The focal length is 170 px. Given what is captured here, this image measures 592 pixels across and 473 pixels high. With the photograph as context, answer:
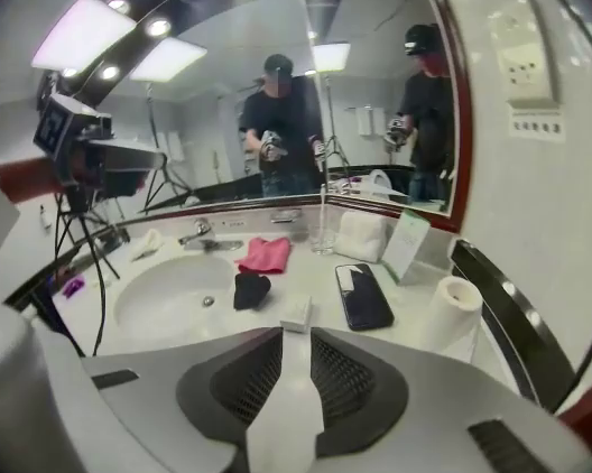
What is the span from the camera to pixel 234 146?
2060mm

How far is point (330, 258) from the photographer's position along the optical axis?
17.73 inches

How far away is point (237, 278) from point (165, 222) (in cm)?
65.1

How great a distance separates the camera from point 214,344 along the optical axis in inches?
2.90

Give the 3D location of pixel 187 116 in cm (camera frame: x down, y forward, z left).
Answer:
(-155.4, 170.6, 139.0)

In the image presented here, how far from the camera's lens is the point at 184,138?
1829 mm

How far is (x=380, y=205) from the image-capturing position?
0.41m

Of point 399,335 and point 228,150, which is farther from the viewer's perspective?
point 228,150

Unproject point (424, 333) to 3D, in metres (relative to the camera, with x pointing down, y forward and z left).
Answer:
(0.144, 0.193, -0.191)

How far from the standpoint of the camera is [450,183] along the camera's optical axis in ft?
0.90

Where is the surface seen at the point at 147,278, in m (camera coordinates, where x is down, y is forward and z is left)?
(0.150, 0.495, 0.545)

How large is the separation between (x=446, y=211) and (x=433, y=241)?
7.8 cm

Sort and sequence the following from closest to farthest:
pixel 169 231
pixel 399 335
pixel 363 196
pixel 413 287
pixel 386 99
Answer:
pixel 399 335
pixel 413 287
pixel 363 196
pixel 169 231
pixel 386 99

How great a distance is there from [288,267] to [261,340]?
0.35m

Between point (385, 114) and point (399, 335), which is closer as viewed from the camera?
point (399, 335)

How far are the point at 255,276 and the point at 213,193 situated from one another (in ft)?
7.07

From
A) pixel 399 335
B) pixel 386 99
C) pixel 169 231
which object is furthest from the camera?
pixel 386 99

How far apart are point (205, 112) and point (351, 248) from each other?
2.38 m

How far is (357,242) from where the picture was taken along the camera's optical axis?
0.43m

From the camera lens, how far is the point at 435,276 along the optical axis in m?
0.32

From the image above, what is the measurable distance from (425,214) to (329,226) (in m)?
0.28

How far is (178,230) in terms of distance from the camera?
72.5cm

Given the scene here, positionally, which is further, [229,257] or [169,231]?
[169,231]
